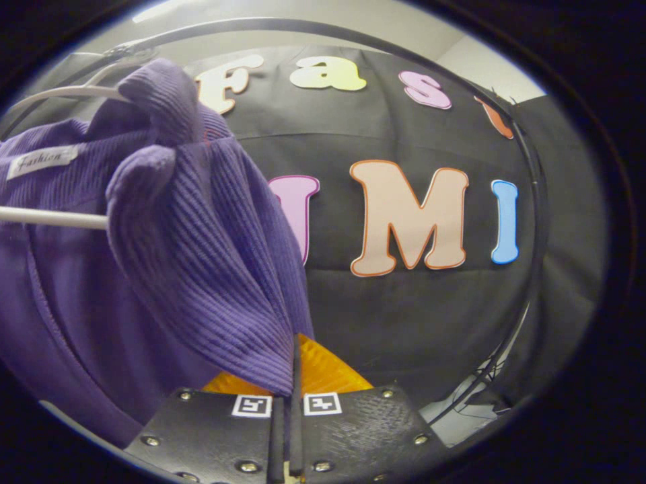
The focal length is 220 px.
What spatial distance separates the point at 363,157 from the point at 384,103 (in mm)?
249

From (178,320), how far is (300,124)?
1.918ft

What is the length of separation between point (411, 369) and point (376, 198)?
572 millimetres

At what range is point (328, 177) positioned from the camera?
498mm

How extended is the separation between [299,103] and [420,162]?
38.4 centimetres

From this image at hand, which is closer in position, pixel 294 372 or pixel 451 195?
pixel 294 372

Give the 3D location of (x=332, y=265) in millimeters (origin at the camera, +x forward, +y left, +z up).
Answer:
(508, -23, -64)

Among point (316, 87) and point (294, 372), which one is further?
point (316, 87)

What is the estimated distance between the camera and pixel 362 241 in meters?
0.503

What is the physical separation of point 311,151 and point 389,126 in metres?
0.241

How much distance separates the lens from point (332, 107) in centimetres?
49.6

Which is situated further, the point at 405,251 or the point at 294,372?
the point at 405,251

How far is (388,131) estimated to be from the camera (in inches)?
19.32

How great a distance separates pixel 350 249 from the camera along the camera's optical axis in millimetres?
506

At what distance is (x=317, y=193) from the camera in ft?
1.647

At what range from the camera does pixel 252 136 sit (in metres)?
0.496

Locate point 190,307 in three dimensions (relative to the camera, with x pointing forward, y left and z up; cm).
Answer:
(6.6, 5.0, -2.9)

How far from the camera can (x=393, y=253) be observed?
0.506 metres

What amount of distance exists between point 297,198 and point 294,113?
28.8 centimetres

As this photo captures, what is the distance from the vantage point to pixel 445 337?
524 millimetres

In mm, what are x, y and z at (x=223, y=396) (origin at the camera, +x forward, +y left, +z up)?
(55, 34, -68)
